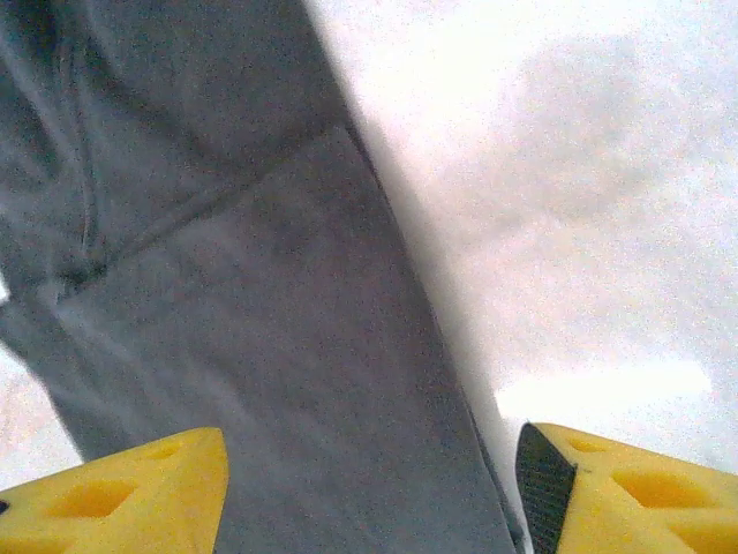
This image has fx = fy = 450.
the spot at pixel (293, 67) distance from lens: 15.6 cm
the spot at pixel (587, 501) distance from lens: 6.5 cm
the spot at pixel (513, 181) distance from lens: 14.3 cm
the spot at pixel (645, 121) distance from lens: 12.4 cm
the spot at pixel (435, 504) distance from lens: 19.6 cm
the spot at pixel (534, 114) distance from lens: 13.3 cm
